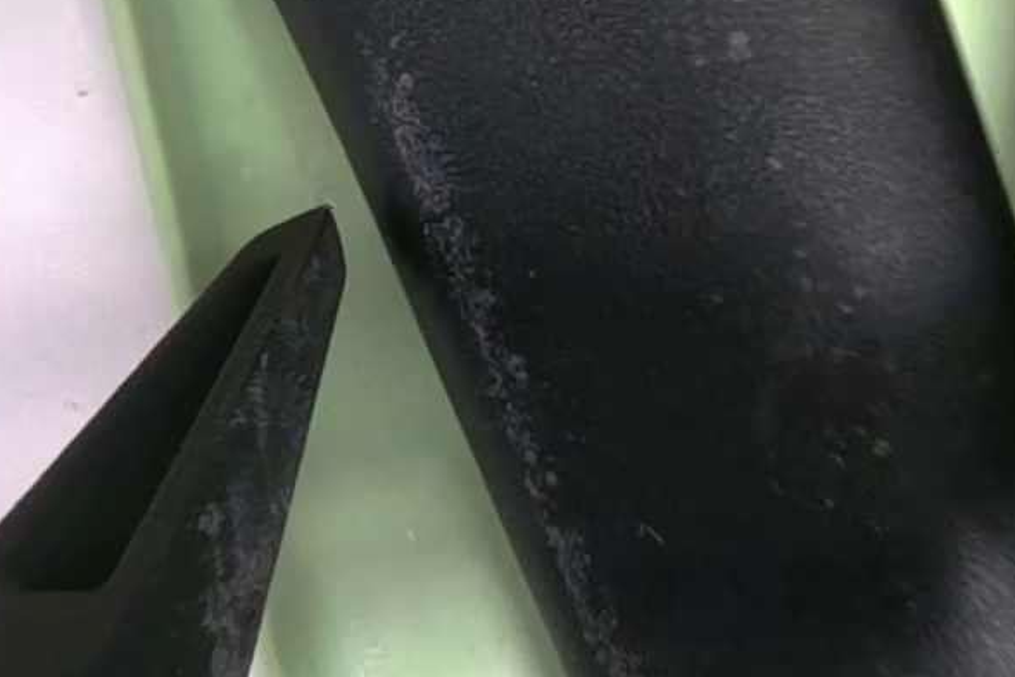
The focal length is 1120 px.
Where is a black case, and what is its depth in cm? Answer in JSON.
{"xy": [684, 263], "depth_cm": 12.3}
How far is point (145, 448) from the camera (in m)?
0.087
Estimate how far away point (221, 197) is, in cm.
15.2
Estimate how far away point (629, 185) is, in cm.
12.1
